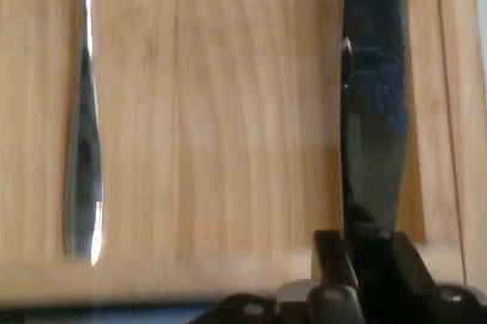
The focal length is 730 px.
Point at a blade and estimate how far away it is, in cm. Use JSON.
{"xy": [375, 121], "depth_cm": 17.6}
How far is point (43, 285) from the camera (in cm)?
28.3
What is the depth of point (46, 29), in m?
0.41
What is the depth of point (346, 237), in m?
0.18
